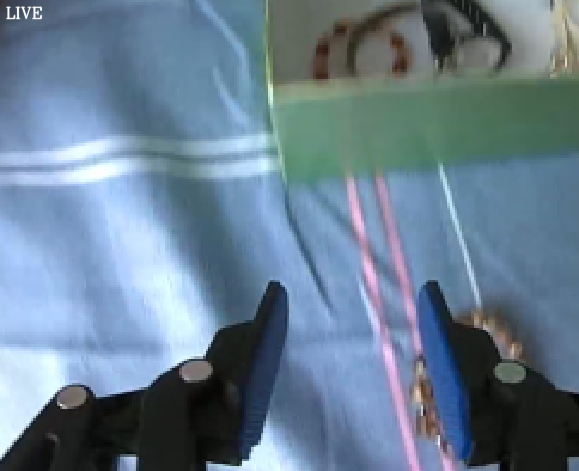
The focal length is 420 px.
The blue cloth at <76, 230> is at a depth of 20.0 cm.
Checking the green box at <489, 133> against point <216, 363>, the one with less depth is point <216, 363>.
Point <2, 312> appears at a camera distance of 19.1 cm.
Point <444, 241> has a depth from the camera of 18.5 cm.
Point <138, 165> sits 20.4 cm from the camera.
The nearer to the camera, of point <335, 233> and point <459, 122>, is point <459, 122>.
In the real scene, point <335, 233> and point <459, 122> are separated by 7.3 cm, point to point.
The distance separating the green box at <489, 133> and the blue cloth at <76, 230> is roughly 20.5 cm.
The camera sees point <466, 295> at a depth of 17.7 cm.
